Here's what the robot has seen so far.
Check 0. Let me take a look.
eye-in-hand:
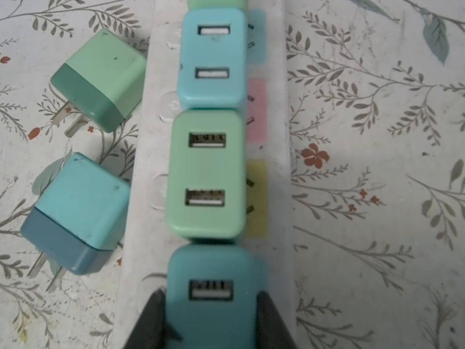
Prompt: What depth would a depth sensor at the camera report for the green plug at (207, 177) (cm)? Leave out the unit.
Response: 9.3

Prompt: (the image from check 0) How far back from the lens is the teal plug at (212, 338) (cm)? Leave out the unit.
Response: 7.8

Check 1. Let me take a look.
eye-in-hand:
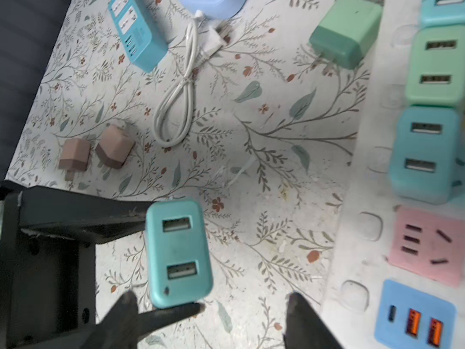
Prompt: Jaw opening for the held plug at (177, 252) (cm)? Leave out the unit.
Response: 2.6

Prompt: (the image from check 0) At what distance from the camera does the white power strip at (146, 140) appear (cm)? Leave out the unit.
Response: 14.8

